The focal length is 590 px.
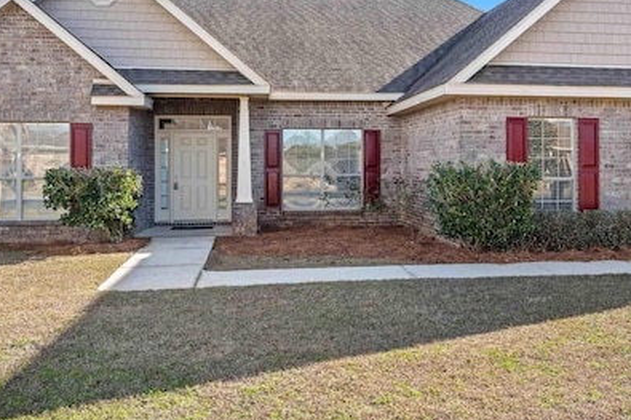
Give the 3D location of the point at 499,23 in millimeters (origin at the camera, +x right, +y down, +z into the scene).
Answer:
(4073, -4141, 12475)

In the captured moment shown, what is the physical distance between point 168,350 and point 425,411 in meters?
2.49

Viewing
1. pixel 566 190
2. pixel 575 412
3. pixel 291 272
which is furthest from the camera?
pixel 566 190

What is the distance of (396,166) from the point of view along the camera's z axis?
47.8ft

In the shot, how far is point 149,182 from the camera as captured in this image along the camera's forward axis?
568 inches

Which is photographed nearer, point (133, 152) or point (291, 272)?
point (291, 272)

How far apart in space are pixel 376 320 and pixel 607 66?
8142mm

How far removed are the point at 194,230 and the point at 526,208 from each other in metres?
7.46

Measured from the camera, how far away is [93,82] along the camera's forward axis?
12.1 metres

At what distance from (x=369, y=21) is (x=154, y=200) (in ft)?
25.9

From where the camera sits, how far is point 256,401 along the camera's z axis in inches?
168

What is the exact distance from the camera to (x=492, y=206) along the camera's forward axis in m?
9.90

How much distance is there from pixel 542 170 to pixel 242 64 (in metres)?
6.70

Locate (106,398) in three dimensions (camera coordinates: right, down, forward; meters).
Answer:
(-1.46, 1.31, 4.43)

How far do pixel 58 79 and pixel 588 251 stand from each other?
10.7 m

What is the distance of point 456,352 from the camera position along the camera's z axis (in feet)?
17.0

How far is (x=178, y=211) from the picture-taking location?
1499cm

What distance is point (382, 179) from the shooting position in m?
14.6

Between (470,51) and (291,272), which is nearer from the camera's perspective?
(291,272)

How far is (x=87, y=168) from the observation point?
1215cm

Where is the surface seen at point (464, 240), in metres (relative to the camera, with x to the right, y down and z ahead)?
(2.67, 0.54, 10.45)

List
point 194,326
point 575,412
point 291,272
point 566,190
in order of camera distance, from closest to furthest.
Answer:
point 575,412 → point 194,326 → point 291,272 → point 566,190
